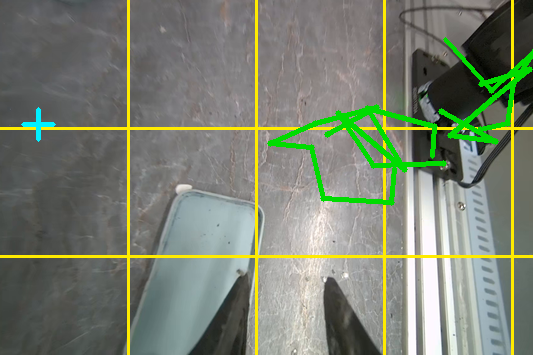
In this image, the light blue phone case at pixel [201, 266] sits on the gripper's left.
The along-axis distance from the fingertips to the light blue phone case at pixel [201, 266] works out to 5.2 cm.
